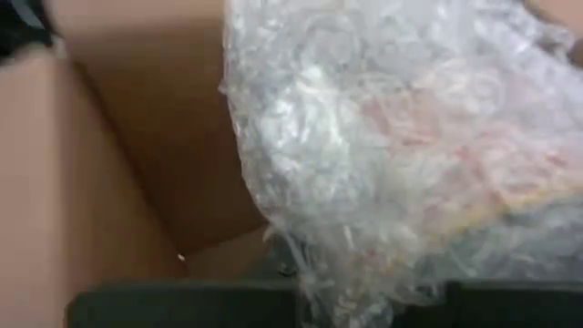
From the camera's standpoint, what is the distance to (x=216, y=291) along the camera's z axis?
34mm

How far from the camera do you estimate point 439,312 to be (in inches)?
1.56

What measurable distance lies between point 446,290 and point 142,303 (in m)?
0.04

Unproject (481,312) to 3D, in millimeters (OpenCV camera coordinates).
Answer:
(23, 18, 35)

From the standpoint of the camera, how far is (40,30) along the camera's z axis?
39.9 cm

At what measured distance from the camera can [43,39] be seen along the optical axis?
0.40 metres

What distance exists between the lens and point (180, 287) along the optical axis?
0.03 meters

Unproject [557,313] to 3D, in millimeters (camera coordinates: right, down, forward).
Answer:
(32, 18, 35)

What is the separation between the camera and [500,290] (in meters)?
0.03

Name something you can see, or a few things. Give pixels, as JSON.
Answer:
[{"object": "cardboard wall", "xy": [156, 164]}]

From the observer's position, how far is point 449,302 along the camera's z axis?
3.7 cm

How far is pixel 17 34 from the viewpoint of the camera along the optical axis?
37.1 centimetres
